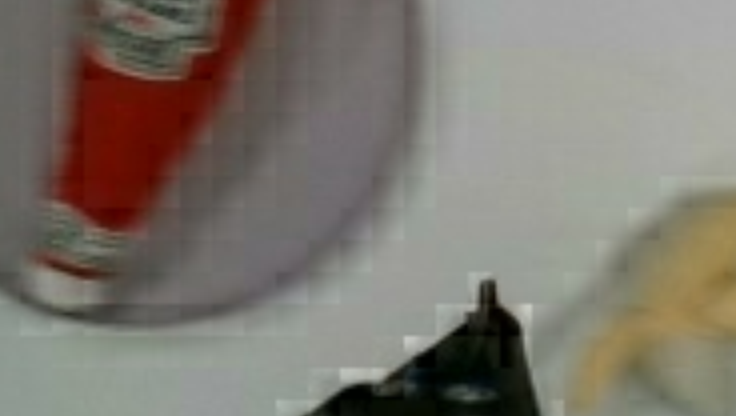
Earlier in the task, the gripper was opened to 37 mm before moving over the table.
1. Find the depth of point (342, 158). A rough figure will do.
576 mm.
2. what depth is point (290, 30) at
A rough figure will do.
573 mm.
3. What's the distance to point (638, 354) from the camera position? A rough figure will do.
568 mm.
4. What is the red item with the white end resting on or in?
A round, greyish dish
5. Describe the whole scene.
A pale, plain surface fills most of the view, with a round greyish dish holding a red item with printed labels at the upper left. A blurry yellowish curved object is partly visible at the right edge. A dark, pointed gripper part comes in from the bottom.
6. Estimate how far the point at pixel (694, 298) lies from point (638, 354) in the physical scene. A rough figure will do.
37 mm.
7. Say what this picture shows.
A blurry close view of a pale surface with a red, labelled container on a round greyish dish, a yellowish curved object at the right, and a black gripper tip at the bottom.
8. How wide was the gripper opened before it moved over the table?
The gripper was opened to 37 mm.
